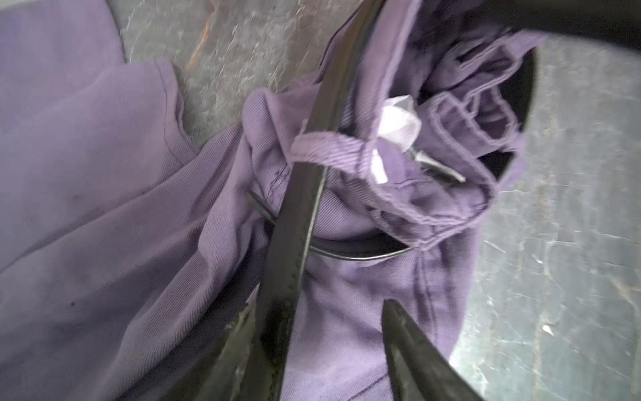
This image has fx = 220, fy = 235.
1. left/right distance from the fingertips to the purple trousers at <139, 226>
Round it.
14 cm to the left.
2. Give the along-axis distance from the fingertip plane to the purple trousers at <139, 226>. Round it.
8 cm from the fingertips.
